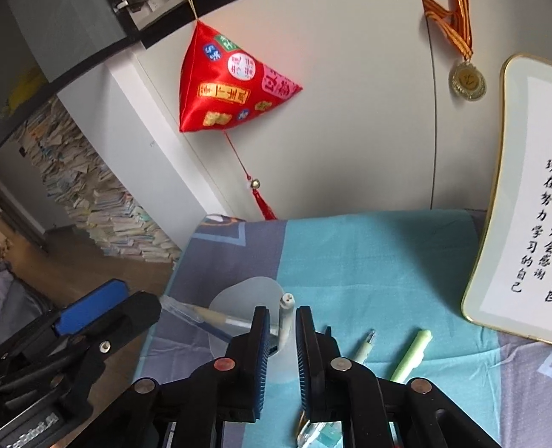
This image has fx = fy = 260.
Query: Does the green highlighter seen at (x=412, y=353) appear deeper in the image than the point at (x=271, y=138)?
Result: no
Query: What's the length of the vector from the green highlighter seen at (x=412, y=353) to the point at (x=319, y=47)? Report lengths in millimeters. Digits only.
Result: 432
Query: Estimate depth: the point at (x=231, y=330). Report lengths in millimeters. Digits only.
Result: 185
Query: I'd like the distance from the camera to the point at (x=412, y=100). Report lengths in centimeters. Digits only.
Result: 36.9
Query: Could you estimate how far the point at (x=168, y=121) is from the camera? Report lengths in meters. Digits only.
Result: 0.529
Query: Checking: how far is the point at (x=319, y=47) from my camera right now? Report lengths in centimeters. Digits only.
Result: 34.8
